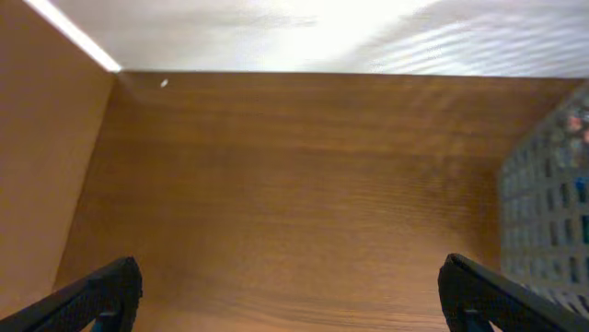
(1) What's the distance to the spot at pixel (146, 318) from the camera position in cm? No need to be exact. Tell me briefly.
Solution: The spot at pixel (146, 318) sits about 46 cm away.
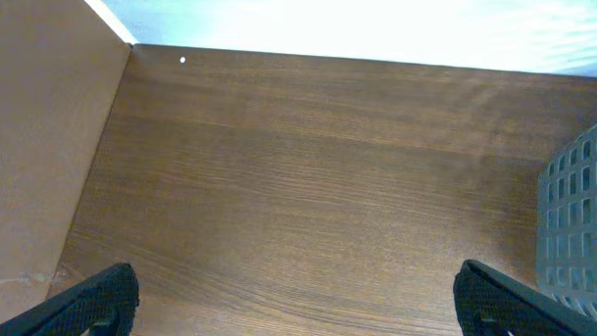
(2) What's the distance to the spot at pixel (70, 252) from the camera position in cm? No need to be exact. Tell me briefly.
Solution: The spot at pixel (70, 252) sits about 50 cm away.
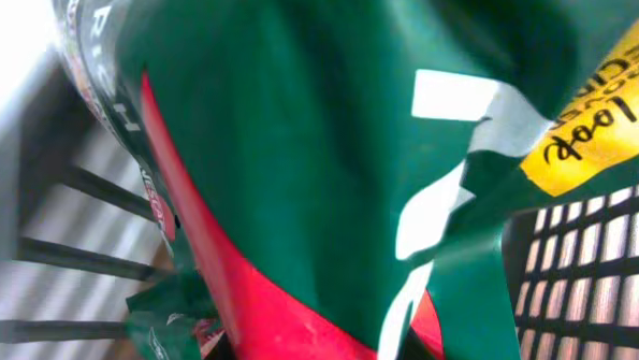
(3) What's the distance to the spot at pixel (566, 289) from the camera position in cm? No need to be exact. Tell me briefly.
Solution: The spot at pixel (566, 289) sits about 22 cm away.
